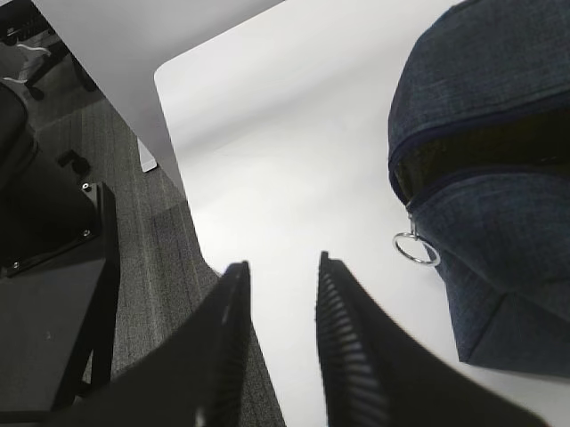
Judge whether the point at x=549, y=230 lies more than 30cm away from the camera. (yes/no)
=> no
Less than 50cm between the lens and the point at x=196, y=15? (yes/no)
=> no
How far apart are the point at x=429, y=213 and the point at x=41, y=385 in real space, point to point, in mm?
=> 331mm
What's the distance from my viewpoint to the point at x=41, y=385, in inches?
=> 13.6in
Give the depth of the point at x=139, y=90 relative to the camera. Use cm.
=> 72.0cm
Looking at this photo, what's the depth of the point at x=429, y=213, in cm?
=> 18.6cm
